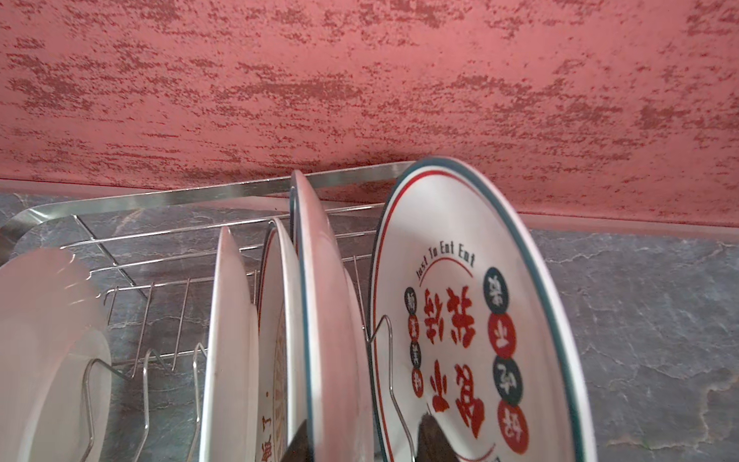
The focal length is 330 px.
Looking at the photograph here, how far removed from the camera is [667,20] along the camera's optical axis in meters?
0.226

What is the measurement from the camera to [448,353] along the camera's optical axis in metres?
0.179

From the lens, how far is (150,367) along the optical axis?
0.903ft

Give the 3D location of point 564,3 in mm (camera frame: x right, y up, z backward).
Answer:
(124, 134, -221)

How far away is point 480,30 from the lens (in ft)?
0.773

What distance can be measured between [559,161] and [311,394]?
1.069 ft

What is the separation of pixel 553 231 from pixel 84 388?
400 mm

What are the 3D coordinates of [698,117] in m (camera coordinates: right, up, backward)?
(0.266, 0.085, -0.280)

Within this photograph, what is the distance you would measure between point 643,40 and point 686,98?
71 mm

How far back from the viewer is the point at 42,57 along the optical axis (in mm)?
274

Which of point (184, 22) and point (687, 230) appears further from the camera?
point (687, 230)

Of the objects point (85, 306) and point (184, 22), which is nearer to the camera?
point (85, 306)

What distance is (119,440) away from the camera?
0.807ft

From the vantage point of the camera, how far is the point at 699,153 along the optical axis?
1.012ft

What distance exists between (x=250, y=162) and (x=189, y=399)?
217 millimetres

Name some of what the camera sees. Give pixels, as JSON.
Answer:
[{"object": "teal-edged plate", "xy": [331, 319]}]

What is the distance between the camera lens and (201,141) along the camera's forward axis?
1.099 feet

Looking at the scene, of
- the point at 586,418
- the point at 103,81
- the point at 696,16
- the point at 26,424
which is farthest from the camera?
the point at 103,81
